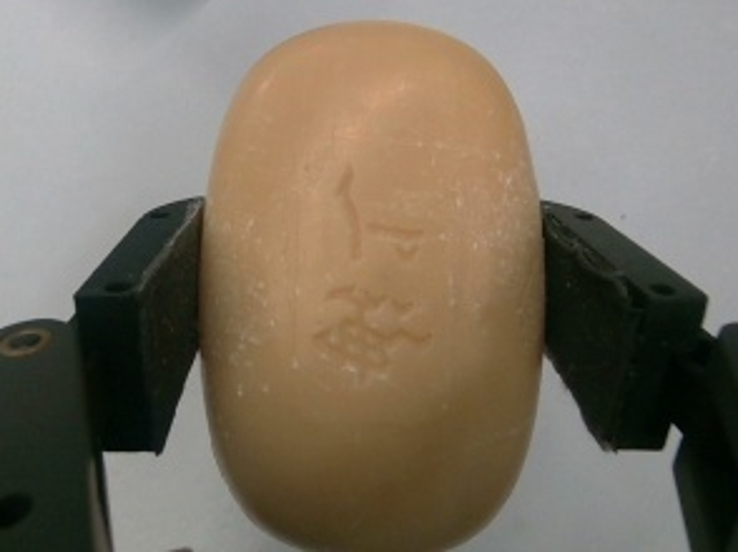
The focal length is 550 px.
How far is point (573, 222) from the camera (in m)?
0.096
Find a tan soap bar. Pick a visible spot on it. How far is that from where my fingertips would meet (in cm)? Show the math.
Where the fingertips would meet: at (355, 227), depth ≈ 10.8 cm
Tan soap bar: at (372, 277), depth ≈ 8.3 cm
Forward = object depth − fingertip depth = 8.3 − 10.8 = -2.5 cm
Right of the fingertips ≈ 0.2 cm
Down from the fingertips ≈ 0.9 cm
Total distance = √(forward² + right² + down²) = √((-2.5)² + 0.2² + 0.9²) = 2.7 cm
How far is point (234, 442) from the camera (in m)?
0.087
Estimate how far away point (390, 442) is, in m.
0.081
